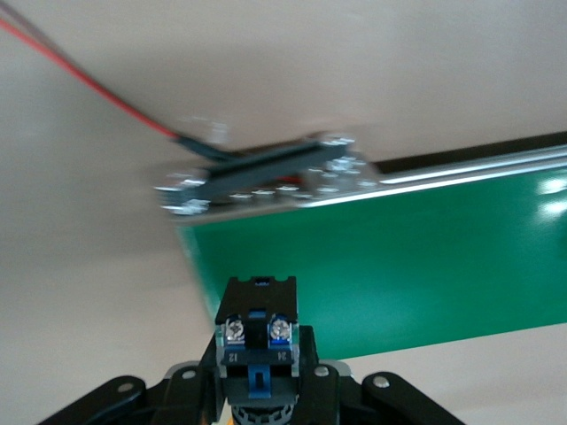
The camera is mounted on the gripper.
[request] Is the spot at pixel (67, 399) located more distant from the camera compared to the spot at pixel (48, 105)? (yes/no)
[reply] Yes
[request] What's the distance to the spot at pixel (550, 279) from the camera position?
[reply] 0.256 metres
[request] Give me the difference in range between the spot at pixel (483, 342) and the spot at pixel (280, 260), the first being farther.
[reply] 0.174 metres
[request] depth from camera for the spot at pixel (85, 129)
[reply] 0.244 metres
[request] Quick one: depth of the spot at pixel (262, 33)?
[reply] 0.222 metres
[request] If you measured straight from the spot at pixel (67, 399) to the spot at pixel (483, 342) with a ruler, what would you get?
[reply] 0.489 metres
